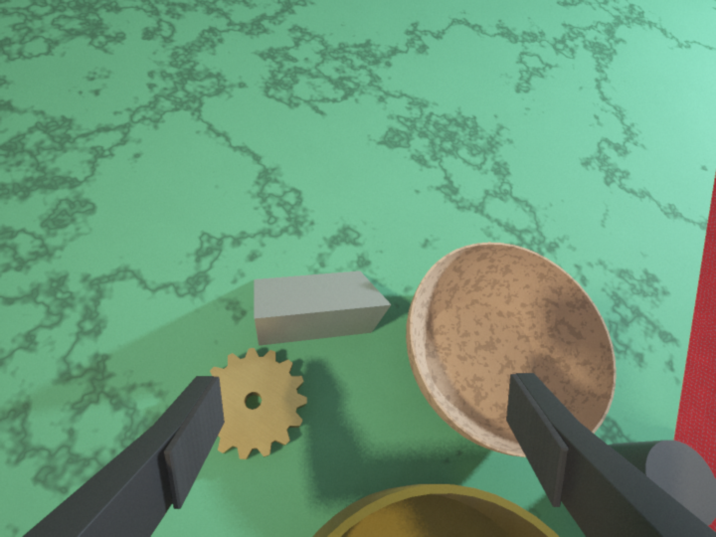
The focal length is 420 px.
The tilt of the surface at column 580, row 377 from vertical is 25°.
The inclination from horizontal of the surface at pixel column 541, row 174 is 0°.
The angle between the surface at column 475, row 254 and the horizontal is 80°.
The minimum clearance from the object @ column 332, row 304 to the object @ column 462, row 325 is 1.1 centimetres.
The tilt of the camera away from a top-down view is 27°.
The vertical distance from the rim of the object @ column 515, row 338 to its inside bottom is 3.7 centimetres.
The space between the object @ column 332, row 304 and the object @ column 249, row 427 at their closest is 0.4 centimetres.
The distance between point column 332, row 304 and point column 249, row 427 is 6.7 centimetres.
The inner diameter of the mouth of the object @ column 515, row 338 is 10.2 centimetres.
